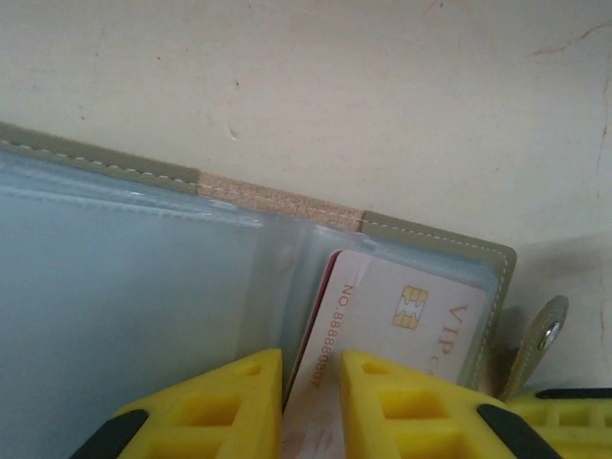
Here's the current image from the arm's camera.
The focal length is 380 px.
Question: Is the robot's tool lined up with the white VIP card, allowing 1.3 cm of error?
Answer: no

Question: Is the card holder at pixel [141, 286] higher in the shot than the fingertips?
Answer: yes

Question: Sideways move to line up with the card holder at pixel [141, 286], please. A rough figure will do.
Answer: left 4 cm

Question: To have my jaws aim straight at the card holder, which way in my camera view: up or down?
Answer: up

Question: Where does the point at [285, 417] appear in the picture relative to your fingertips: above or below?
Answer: below

